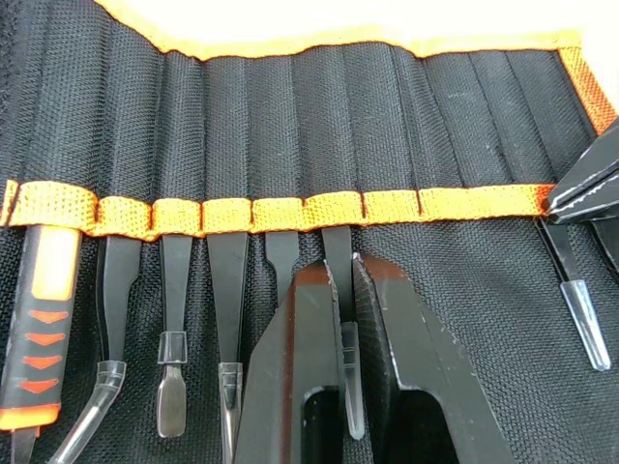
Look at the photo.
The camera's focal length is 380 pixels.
**Question:** What's the range from the camera to the spot at (285, 309)? (Unit: inches) A rough figure will do.
**Answer:** Approx. 3 in

**Question:** Find the distance between the spot at (401, 48) and the camera. (Unit: inches) A rough figure will do.
**Answer:** Approx. 5 in

**Question:** camera to the spot at (173, 391) distance pls
(Unit: inches) A rough figure will do.
**Answer:** Approx. 3 in

